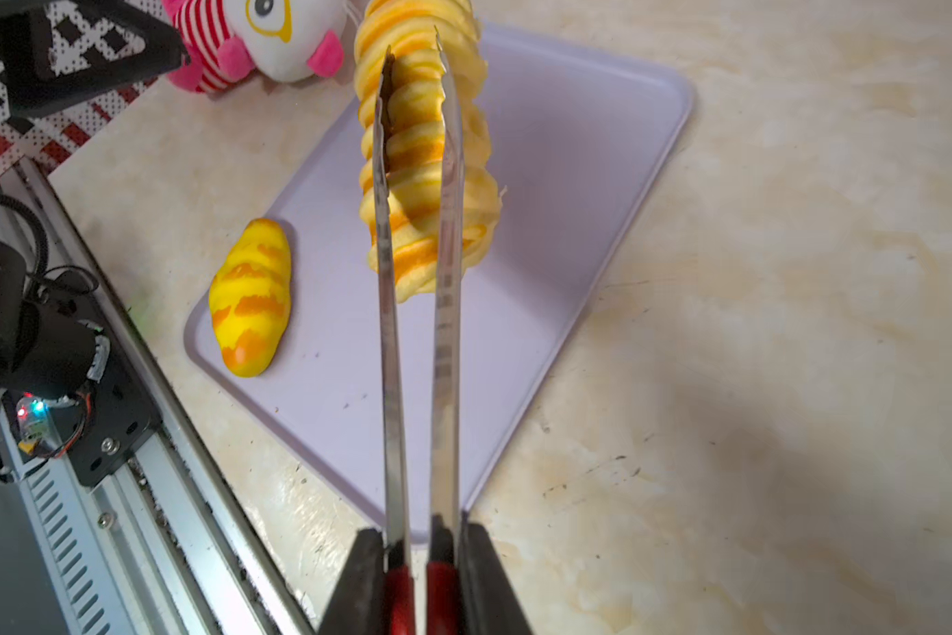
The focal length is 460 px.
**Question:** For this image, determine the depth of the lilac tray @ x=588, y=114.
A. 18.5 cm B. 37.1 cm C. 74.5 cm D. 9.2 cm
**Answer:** B

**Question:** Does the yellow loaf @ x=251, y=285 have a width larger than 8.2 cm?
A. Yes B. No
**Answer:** B

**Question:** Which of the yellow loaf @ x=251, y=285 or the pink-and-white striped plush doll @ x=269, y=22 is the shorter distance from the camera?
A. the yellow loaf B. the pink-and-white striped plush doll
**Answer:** A

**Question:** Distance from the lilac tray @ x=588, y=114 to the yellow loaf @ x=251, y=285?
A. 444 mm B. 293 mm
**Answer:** B

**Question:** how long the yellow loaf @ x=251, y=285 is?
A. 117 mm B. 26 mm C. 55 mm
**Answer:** A

